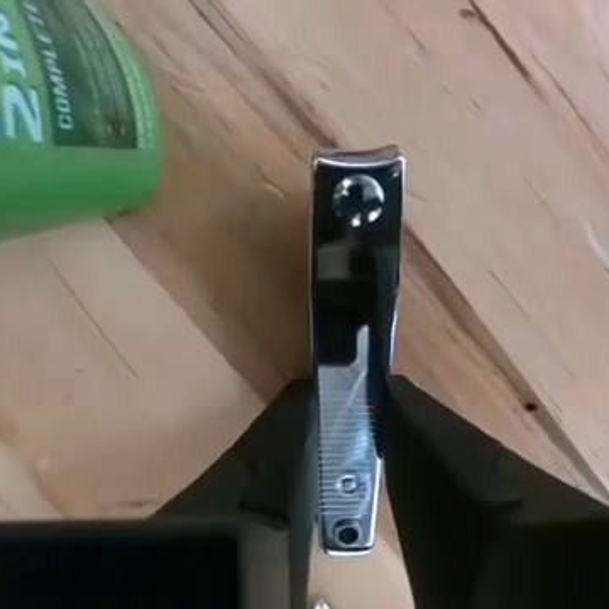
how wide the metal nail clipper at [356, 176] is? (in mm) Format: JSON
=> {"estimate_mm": 13}
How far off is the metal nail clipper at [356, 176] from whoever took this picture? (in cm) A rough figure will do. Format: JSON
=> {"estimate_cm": 8}
